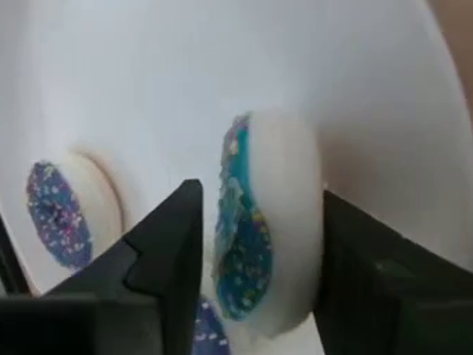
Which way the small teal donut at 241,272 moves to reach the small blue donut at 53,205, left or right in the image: left.
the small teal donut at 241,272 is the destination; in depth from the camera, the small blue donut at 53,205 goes closer
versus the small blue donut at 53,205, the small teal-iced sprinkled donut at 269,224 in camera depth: closer
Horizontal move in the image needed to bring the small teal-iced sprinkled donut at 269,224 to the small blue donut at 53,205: left.
